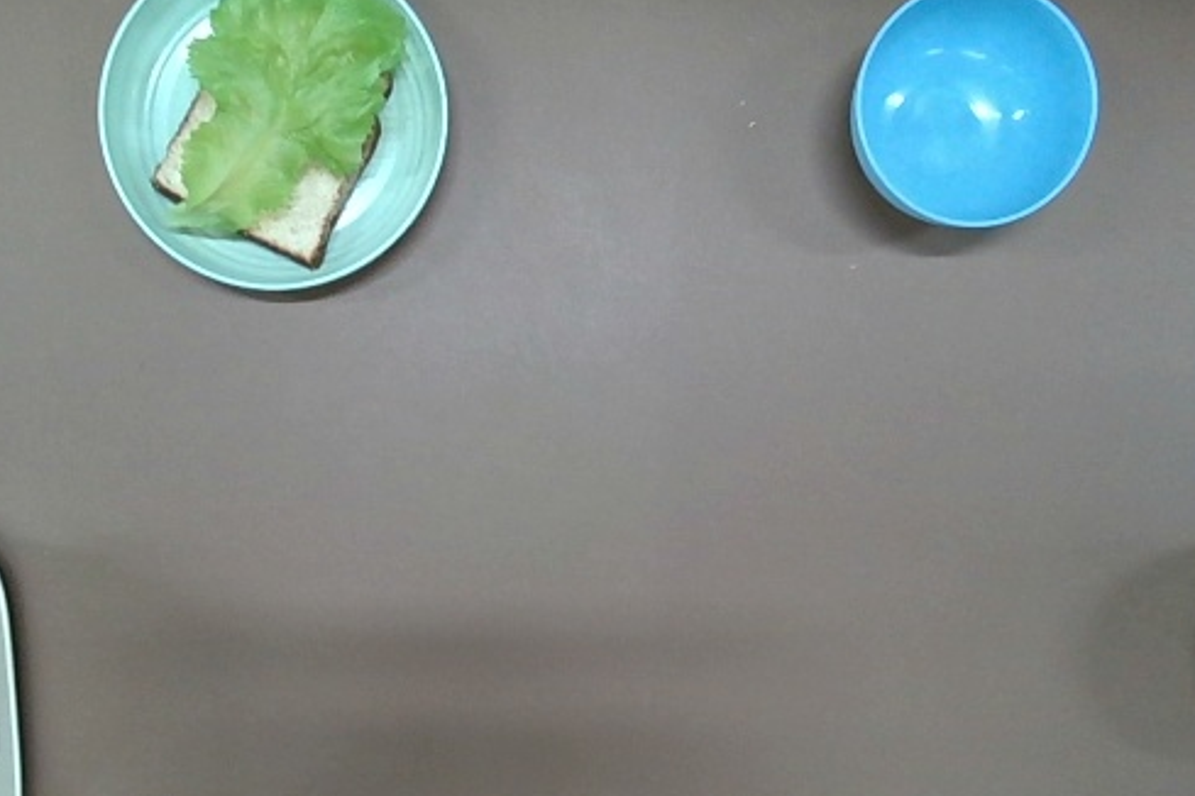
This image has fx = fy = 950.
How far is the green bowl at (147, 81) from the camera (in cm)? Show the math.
Actual size ≈ 19.8 cm
Edges: (98, 113), (445, 113)
Size in pixels = 445 - 98 = 347 px
Depth = focal length * actual size / size in pixels = 950 * 19.8 / 347 = 54.2 cm
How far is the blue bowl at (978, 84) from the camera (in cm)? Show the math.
Actual size ≈ 12.9 cm
Edges: (854, 102), (1098, 102)
Size in pixels = 1098 - 854 = 244 px
Depth = focal length * actual size / size in pixels = 950 * 12.9 / 244 = 50.2 cm
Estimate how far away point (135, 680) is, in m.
0.581
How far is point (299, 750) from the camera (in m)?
0.584
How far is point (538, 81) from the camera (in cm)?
55.6
